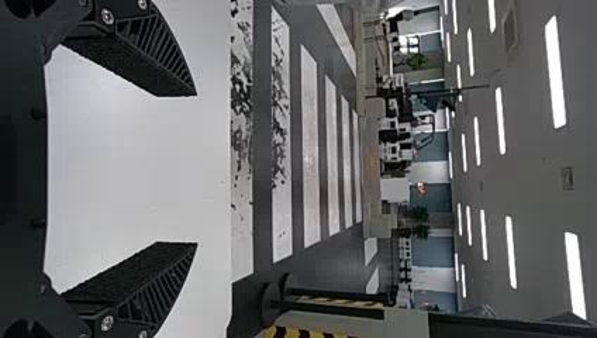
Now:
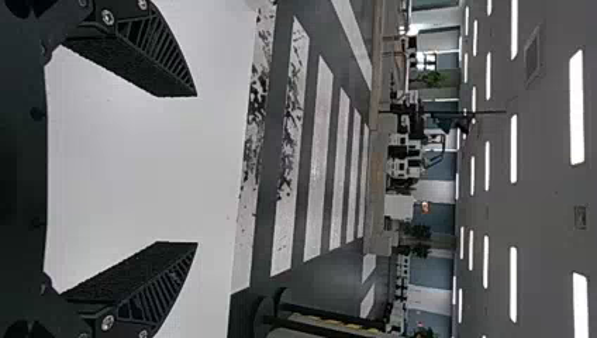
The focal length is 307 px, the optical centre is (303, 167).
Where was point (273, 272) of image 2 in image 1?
[276, 258]
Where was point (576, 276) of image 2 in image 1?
[568, 235]
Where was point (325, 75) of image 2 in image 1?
[309, 64]
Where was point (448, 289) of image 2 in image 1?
[450, 266]
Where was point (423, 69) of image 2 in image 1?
[406, 53]
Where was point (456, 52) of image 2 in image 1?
[438, 33]
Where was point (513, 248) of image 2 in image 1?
[507, 218]
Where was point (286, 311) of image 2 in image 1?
[293, 296]
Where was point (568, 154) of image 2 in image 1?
[550, 118]
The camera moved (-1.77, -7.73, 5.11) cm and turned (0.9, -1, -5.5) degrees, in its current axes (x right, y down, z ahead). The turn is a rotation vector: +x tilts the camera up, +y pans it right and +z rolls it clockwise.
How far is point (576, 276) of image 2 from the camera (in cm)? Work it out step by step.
Match in image 1: (568, 235)
Lens distortion: small
Without the rotation = (568, 235) rotated by (-0.9, 1, 5.5) degrees = (570, 267)
Parallax in y = 267 - 276 = -9 px, too small to triangulate
Estimated depth ≈ 319.0 cm
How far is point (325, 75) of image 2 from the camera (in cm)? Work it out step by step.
Match in image 1: (309, 64)
Lens distortion: small
Without the rotation = (309, 64) rotated by (-0.9, 1, 5.5) degrees = (324, 71)
Parallax in y = 71 - 75 = -4 px, too small to triangulate
Estimated depth ≈ 360.6 cm
